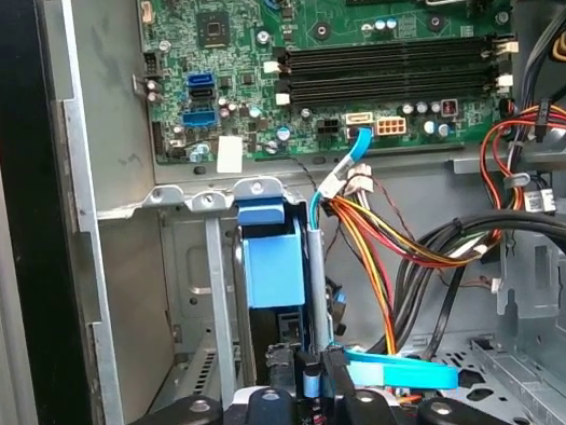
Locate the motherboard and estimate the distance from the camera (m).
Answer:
[307,45], 0.286 m

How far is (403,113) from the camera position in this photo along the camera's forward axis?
0.29 metres

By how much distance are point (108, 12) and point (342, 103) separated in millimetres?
153

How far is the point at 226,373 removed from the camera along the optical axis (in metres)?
0.17

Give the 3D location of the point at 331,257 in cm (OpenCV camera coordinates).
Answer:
(3.6, 3.3, 31.7)

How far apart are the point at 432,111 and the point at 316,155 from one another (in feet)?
0.27

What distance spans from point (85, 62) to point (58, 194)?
3.60 inches

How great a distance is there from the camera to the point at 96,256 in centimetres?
14.8

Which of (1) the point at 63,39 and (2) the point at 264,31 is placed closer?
(1) the point at 63,39

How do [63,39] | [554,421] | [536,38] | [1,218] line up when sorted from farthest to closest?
[1,218] > [536,38] > [554,421] > [63,39]

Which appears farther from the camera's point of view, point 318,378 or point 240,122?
point 240,122

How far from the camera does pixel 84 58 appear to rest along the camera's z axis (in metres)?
0.20

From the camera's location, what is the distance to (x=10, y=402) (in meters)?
0.33

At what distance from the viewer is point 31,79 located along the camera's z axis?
5.24 inches

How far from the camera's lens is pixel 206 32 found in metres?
0.28

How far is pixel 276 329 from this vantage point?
16.6 cm

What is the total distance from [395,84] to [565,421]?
216mm

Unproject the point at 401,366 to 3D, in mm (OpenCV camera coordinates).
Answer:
(48, 62, 172)
